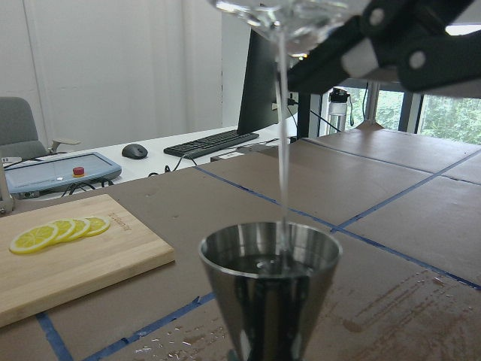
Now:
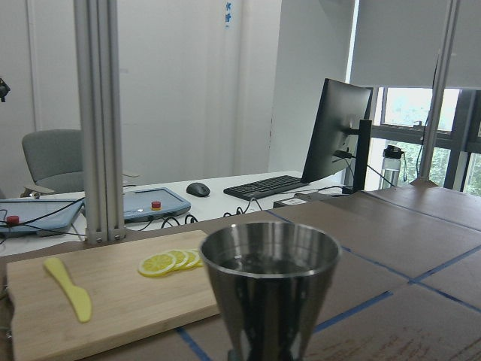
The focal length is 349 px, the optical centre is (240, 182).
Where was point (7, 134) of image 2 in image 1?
out of view
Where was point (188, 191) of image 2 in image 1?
[123, 154]
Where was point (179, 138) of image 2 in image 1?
[126, 99]
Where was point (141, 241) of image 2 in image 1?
[29, 213]
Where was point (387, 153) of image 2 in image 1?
[333, 97]
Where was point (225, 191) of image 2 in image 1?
[165, 151]
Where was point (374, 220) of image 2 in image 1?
[310, 168]
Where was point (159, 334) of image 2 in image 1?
[15, 322]
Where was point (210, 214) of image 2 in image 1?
[144, 177]
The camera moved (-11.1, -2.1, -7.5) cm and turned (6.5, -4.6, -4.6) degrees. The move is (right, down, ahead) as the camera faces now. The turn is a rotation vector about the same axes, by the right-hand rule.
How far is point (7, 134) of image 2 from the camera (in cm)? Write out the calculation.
In image 1: out of view, so can't triangulate
Depth ≈ 214.4 cm
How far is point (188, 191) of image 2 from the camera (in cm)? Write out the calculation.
In image 1: (123, 154)
Lens distortion: small
Corrected for the turn = (123, 154) rotated by (-6.5, 4.6, 4.6) degrees = (155, 186)
Parallax in x = 155 − 188 = -33 px
Pixels from centre = 155 − 240 = -85 px
Depth = (focal length × move right − pixels from centre × move ahead) / parallax = (349 × (-11.1) − (-85) × (-7.5)) / (-33) = (-3873.9 − 637.5) / (-33) = -4511.4 / (-33) = 136.7 cm
